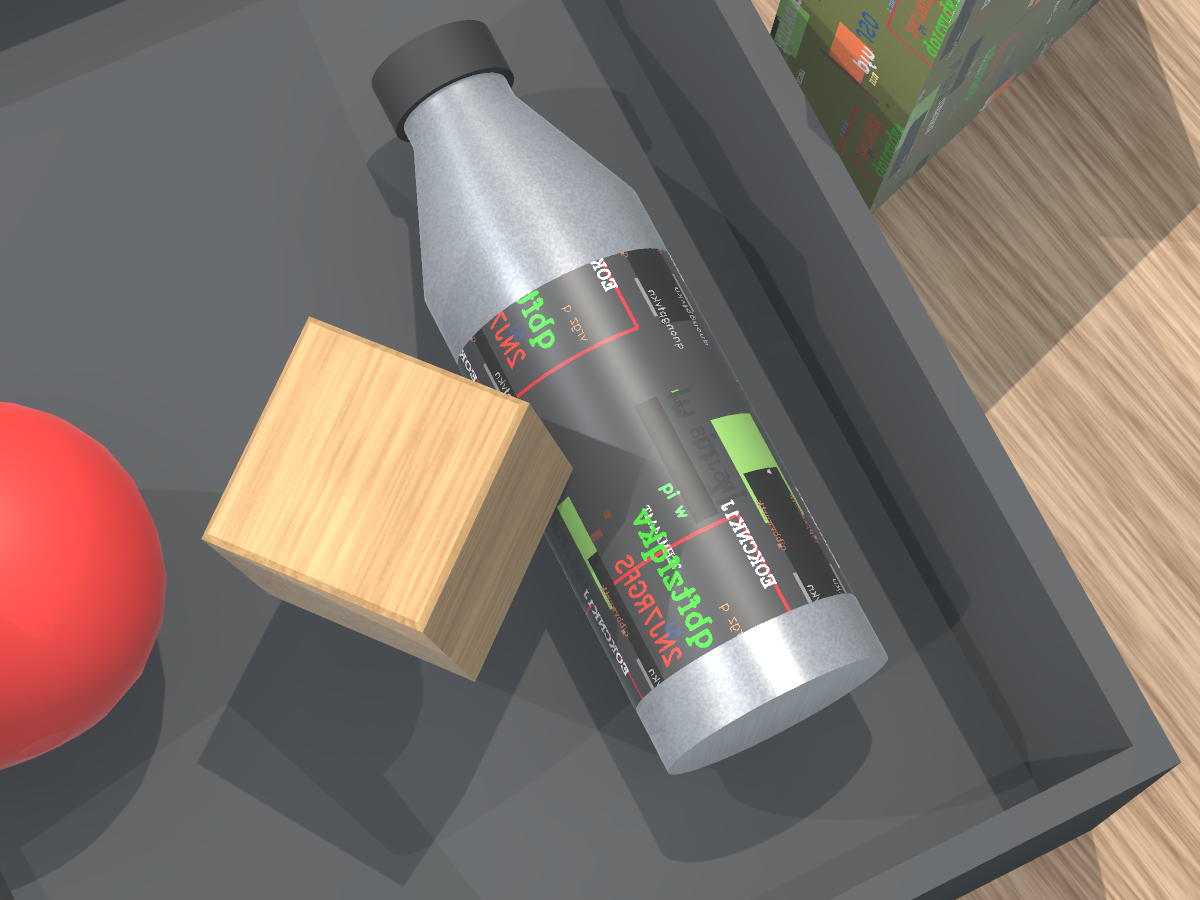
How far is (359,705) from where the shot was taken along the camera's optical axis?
64.2 centimetres

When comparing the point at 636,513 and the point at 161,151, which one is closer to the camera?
the point at 636,513

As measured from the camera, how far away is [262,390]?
66.2 cm

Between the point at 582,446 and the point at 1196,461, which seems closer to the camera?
the point at 582,446

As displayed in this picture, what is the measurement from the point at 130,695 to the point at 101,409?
67 mm

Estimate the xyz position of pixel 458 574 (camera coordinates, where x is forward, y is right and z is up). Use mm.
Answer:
(568, -28, -24)

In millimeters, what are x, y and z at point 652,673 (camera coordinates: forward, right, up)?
(607, 11, -47)

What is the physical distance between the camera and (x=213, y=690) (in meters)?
0.64

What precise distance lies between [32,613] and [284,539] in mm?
51

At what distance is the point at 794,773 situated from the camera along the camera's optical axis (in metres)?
0.64

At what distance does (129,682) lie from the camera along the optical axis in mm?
599

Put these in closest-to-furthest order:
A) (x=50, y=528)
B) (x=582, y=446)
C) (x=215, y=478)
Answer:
1. (x=50, y=528)
2. (x=582, y=446)
3. (x=215, y=478)

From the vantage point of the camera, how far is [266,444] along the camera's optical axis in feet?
1.89

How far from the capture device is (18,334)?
0.66 metres

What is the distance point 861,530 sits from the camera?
66.3cm

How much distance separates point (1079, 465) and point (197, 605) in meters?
0.21

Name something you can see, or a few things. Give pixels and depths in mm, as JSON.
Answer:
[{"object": "bottle", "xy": [626, 411], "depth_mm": 611}]
